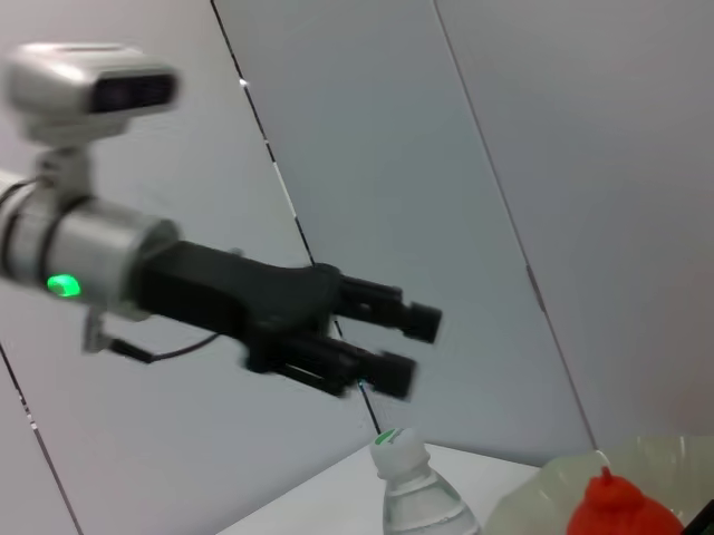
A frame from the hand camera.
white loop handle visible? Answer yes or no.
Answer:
No
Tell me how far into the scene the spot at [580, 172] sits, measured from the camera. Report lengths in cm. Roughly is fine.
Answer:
54
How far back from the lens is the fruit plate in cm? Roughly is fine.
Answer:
54
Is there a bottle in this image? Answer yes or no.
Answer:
Yes
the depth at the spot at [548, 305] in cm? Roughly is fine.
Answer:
63
